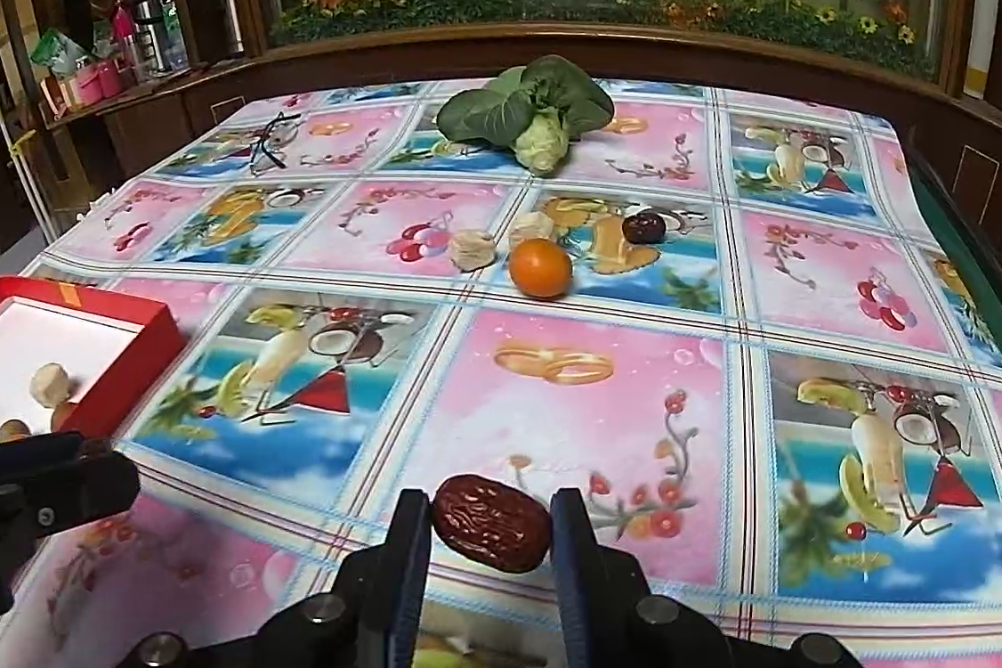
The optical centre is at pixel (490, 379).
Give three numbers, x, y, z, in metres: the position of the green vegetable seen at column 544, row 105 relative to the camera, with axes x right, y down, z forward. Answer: (0.042, -0.192, 0.366)
